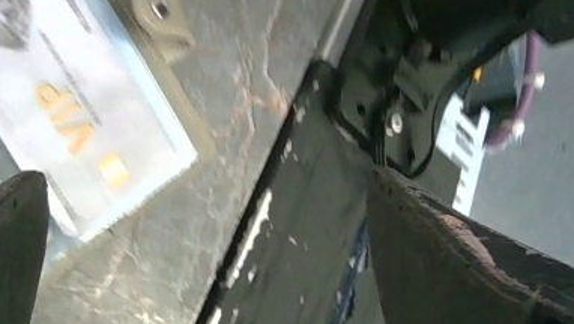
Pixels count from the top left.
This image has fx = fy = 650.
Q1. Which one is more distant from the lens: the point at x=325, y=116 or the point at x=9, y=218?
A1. point at x=325, y=116

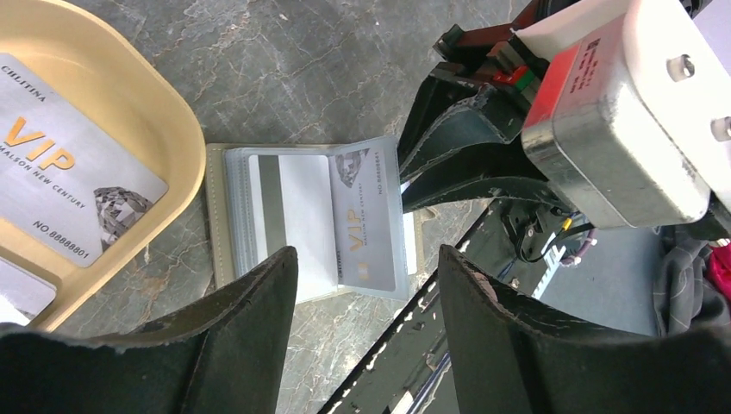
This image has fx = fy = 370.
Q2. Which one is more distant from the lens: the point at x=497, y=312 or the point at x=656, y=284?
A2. point at x=656, y=284

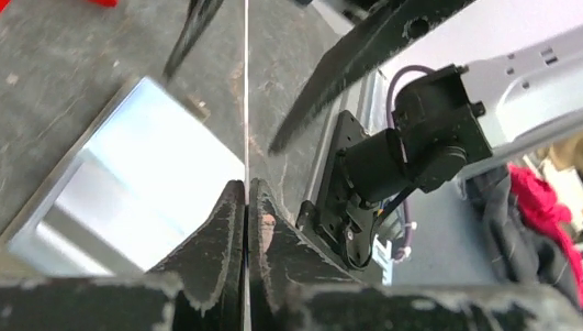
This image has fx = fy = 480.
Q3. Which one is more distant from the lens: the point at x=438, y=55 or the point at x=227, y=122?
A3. point at x=438, y=55

